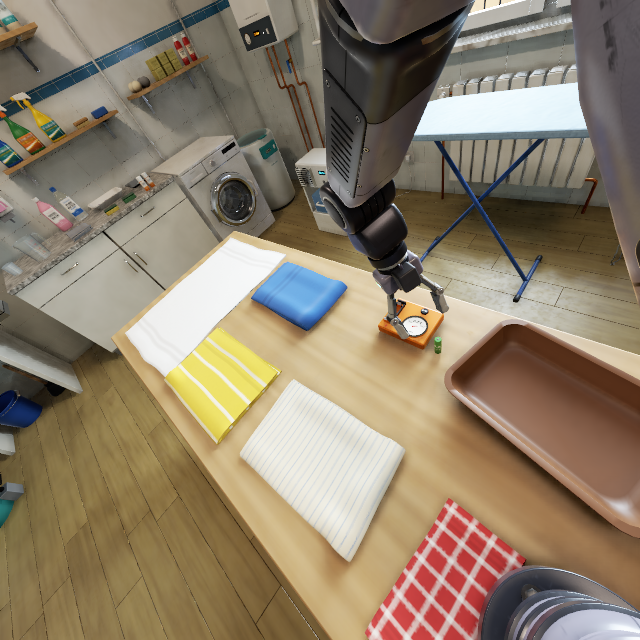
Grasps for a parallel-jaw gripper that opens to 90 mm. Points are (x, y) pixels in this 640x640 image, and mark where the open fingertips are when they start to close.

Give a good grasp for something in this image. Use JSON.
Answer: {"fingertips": [[434, 337], [441, 357]]}

